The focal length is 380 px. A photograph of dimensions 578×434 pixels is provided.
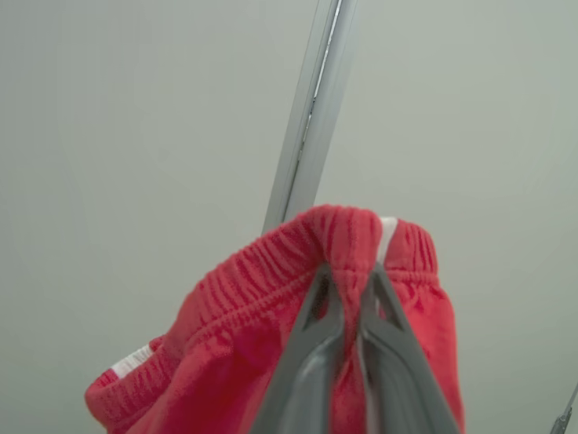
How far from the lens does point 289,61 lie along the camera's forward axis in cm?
59.2

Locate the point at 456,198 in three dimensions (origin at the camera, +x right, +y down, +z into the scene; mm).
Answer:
(293, -33, 641)

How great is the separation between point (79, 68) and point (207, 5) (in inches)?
6.93

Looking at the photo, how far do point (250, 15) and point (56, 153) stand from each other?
1.008 ft

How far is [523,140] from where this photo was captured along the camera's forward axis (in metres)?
0.688

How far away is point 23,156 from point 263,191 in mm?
299

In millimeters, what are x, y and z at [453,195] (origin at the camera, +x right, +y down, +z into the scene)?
(286, -39, 639)

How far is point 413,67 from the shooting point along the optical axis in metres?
0.620

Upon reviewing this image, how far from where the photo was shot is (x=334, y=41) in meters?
0.602

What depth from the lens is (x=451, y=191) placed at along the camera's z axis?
636 mm

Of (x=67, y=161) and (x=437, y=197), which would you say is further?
(x=437, y=197)

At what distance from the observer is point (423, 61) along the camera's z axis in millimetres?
622

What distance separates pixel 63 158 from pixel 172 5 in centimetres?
23.6

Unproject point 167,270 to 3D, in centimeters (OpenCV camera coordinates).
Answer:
(-17.8, 8.1, 60.9)

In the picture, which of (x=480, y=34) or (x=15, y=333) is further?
(x=480, y=34)

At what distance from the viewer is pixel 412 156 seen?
0.636 metres

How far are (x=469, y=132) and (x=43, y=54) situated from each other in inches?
24.39

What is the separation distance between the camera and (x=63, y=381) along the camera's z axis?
0.591 m

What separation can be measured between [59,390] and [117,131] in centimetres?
37.9

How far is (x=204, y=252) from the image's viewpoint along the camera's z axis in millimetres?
623
